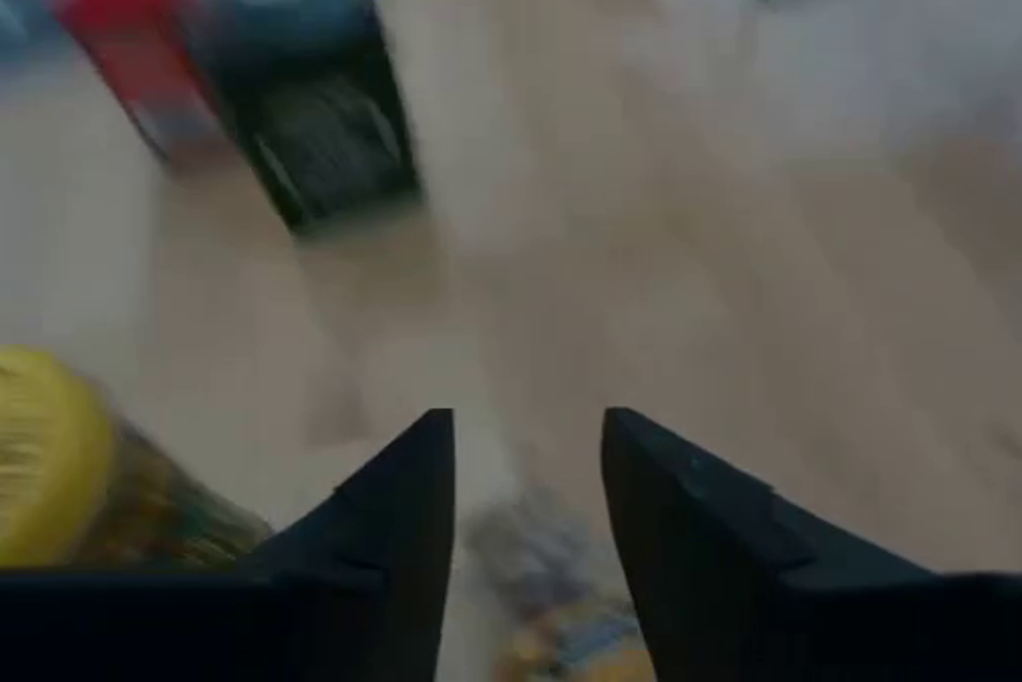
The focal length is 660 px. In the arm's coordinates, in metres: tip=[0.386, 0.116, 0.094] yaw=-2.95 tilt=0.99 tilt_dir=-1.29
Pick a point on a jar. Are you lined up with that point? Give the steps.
Jar: pixel (522, 550)
Going straight down, the gripper lands at: (552, 590)
Error right in the picture ≈ -0.008 m
Error up in the picture ≈ 0.012 m
Picture right, in the arm's axes = (cos(yaw), sin(yaw)) = (cos(-2.95), sin(-2.95)) = (-0.982, -0.190)
Picture up, in the arm's axes = (-sin(yaw), cos(yaw)) = (0.190, -0.982)
Move = error right × picture right + error up × picture up = -0.008 × (-0.982, -0.190) + 0.012 × (0.190, -0.982) = (0.010, -0.010) m
Target = tip + move = (0.386, 0.116) + (0.010, -0.010) = (0.396, 0.106) m
Length of the move = √(0.010² + (-0.010)²) = 0.014 m
Lined up (within 0.02 m)? 0.014 < 0.02, so yes
